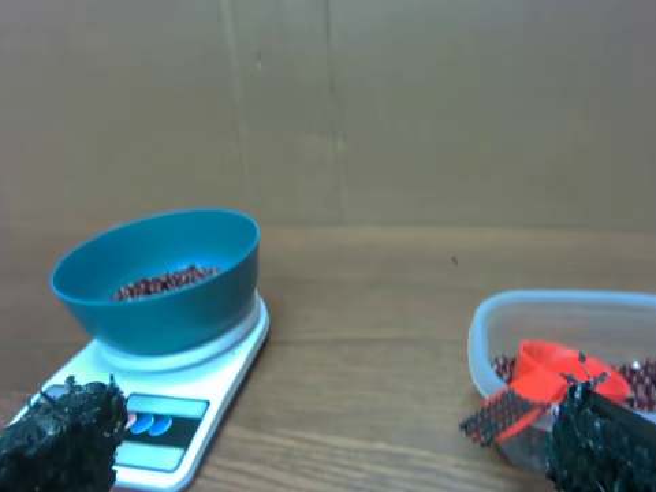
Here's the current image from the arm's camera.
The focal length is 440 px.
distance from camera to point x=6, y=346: 45.5 cm
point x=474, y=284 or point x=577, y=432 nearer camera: point x=577, y=432
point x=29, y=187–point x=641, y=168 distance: 94.8 cm
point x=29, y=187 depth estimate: 79.5 cm
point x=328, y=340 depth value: 41.0 cm
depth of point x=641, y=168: 52.1 cm
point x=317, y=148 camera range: 62.1 cm
